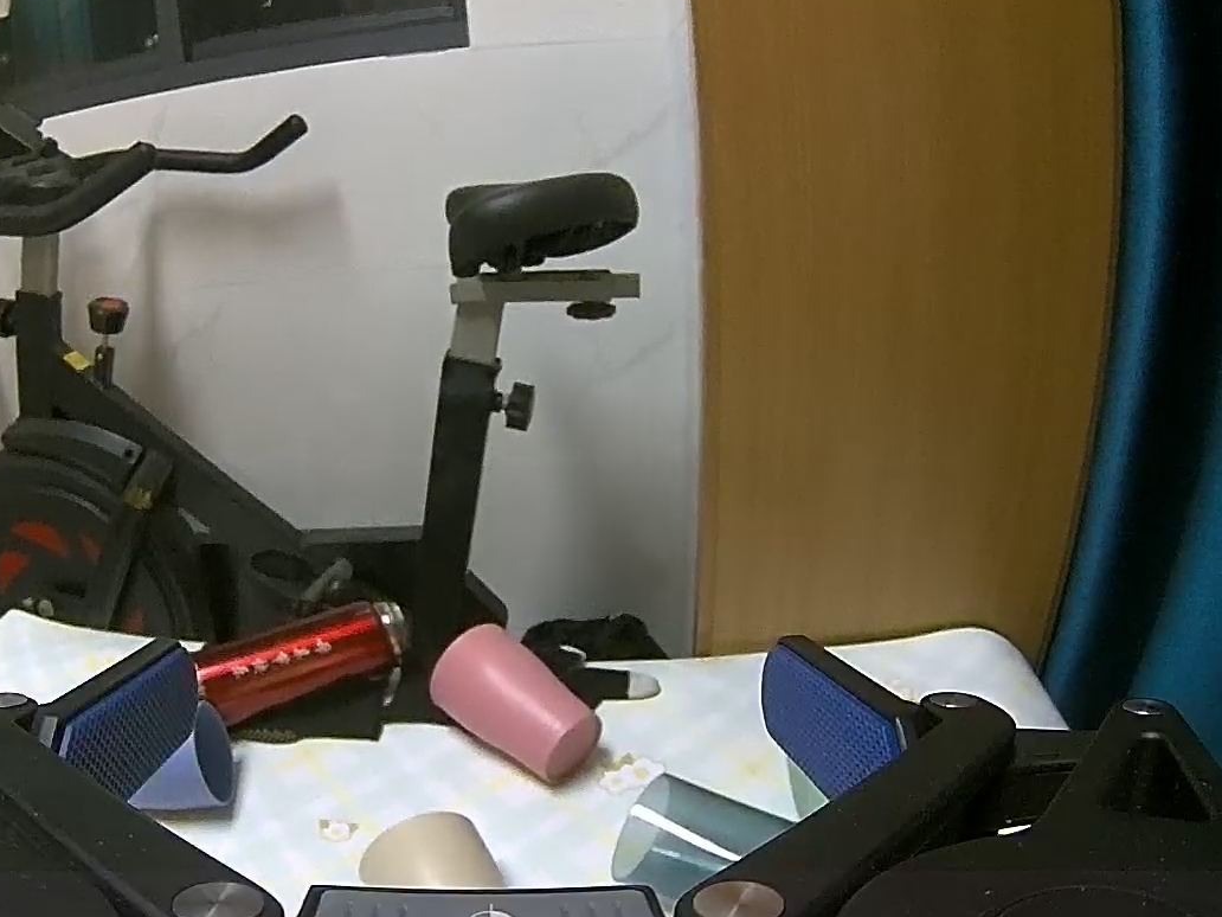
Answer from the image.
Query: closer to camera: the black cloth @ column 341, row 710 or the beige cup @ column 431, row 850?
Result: beige cup
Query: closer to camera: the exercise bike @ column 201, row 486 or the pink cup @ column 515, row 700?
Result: pink cup
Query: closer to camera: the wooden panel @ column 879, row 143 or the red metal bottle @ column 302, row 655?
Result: wooden panel
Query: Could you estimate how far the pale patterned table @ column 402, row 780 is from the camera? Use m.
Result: 0.549
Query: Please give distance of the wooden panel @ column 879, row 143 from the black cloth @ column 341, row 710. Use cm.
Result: 53.5
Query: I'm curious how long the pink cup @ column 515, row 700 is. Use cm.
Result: 11.8
